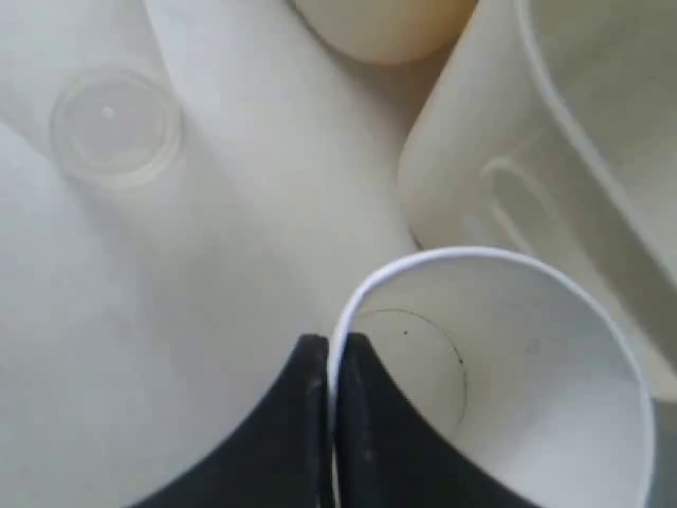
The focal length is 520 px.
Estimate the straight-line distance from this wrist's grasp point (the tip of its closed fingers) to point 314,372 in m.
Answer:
0.025

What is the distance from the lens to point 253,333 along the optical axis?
0.233m

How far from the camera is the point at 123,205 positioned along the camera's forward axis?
0.774 feet

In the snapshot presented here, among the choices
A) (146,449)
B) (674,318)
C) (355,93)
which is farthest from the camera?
(355,93)

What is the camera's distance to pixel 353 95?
259mm

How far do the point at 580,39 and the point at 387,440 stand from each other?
0.267 metres

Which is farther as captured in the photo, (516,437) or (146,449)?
(146,449)

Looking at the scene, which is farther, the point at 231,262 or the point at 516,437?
the point at 231,262

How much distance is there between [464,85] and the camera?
14.2cm

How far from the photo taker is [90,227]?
232 mm

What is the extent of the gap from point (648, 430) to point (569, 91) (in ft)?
0.654

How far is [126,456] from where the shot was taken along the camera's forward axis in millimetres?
218

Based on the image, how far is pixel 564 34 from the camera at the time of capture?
27.4cm

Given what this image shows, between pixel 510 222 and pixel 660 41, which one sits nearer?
pixel 510 222

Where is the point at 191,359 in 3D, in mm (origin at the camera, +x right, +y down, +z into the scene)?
(-63, 56, 228)

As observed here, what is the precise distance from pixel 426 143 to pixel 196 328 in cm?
12.8

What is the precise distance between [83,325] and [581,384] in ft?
0.636

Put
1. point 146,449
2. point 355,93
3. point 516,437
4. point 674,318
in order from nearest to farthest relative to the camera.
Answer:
point 674,318 < point 516,437 < point 146,449 < point 355,93

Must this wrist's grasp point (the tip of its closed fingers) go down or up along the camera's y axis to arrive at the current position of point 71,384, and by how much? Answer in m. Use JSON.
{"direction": "down", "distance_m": 0.032}

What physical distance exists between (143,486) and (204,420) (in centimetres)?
3.4

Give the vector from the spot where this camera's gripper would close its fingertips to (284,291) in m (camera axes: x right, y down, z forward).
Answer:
(-0.024, -0.004, 0.118)

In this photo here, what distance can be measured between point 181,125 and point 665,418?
268 mm

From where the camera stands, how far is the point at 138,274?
231 mm

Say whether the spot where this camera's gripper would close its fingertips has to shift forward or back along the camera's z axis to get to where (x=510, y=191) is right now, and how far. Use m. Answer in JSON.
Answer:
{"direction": "forward", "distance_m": 0.027}

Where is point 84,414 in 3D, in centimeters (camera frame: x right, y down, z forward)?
(-10.5, 7.6, 21.9)

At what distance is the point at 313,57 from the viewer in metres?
0.260

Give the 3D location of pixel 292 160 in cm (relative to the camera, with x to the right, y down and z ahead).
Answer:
(-2.1, -3.4, 24.9)
